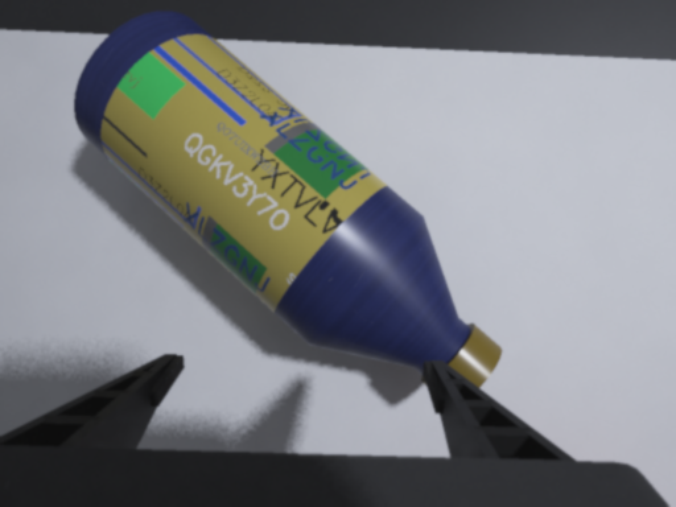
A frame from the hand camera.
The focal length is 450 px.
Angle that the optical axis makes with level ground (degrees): 83°
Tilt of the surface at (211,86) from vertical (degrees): 61°
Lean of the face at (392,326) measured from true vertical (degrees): 58°
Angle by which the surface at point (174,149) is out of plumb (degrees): 74°
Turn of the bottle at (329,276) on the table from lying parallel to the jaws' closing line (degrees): 40°
